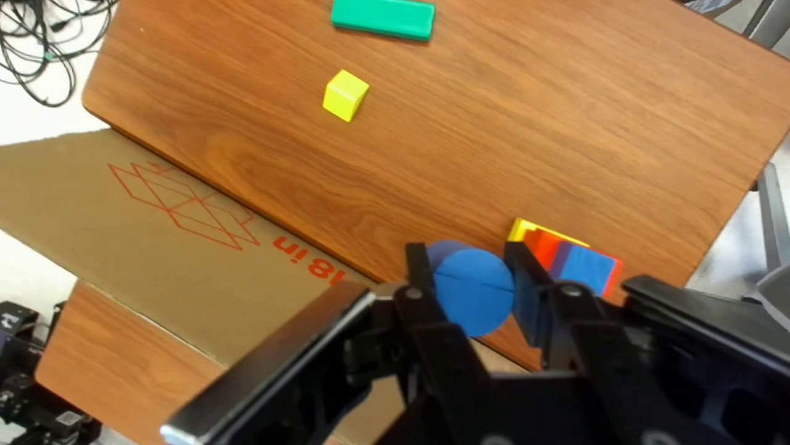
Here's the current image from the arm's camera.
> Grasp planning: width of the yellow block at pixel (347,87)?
Best guess: 1.3 inches.
